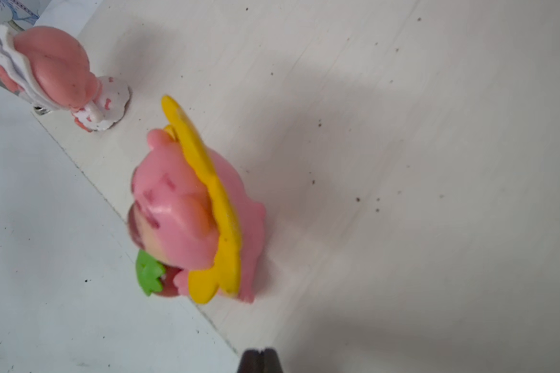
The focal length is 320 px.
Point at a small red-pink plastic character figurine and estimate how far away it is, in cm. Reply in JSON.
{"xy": [40, 62], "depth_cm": 14.7}
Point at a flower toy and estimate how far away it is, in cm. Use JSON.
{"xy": [196, 221], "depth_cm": 7.8}
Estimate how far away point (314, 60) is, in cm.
14.0
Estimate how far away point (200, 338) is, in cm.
19.2
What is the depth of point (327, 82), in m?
0.133
